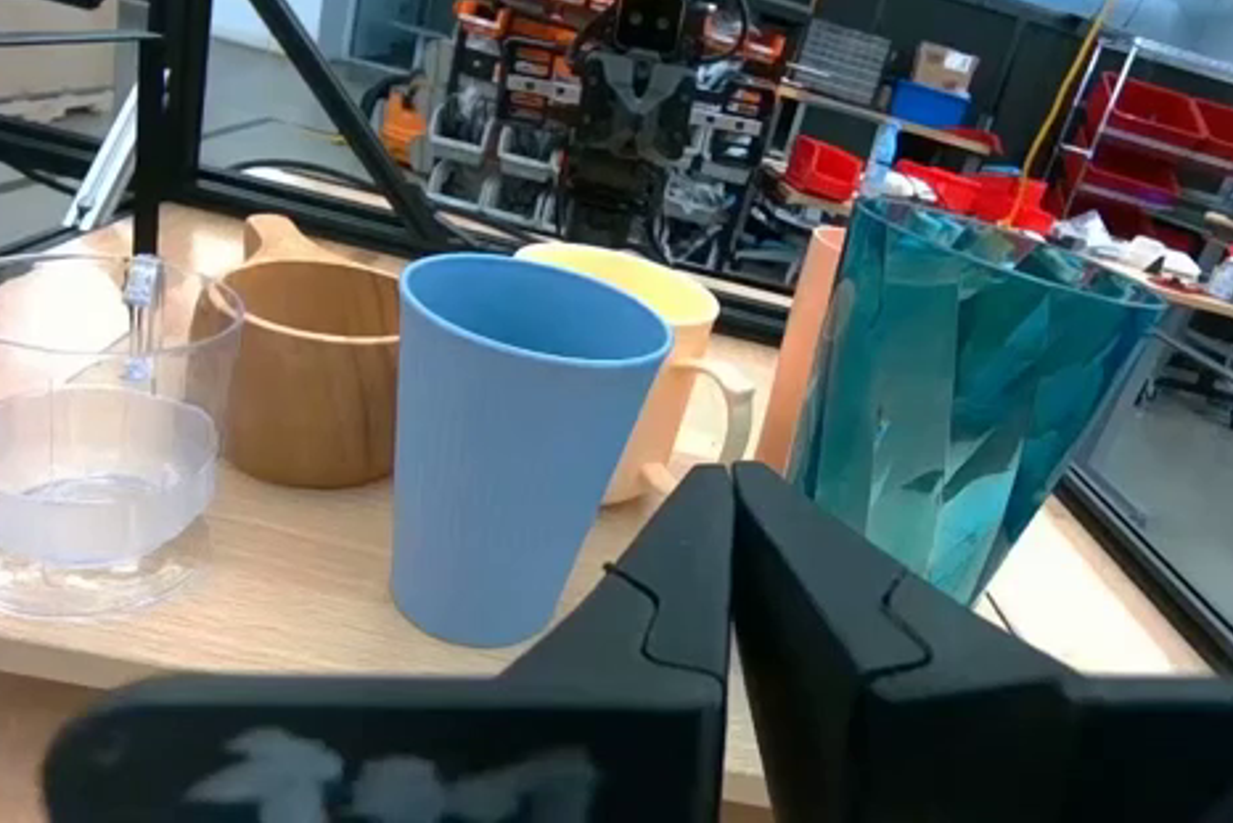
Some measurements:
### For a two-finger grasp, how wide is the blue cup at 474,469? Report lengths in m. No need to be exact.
0.06 m.

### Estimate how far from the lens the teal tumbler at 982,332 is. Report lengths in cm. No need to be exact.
22 cm.

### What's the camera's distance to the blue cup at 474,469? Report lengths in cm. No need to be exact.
24 cm.

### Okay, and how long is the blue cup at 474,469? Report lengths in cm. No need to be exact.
12 cm.

